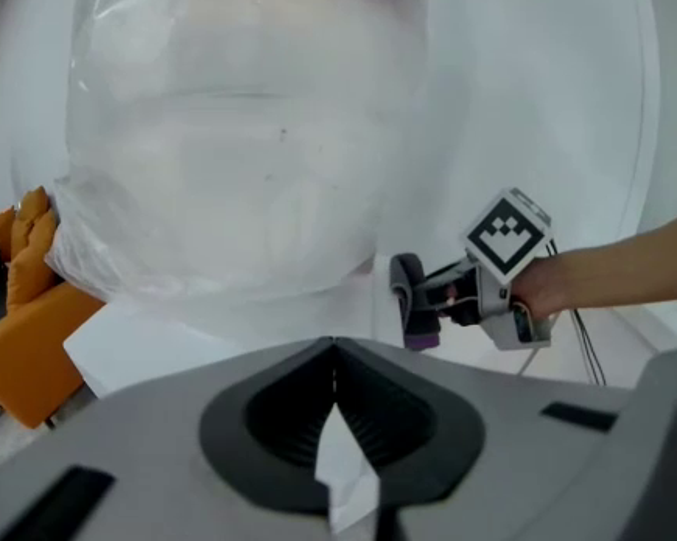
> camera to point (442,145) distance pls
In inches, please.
~15.7in
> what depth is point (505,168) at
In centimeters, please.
~39.8cm
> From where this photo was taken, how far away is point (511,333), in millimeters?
~211mm
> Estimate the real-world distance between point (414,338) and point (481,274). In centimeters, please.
~13.1cm
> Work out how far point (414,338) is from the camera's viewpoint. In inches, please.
~11.8in
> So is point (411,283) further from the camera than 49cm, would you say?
no
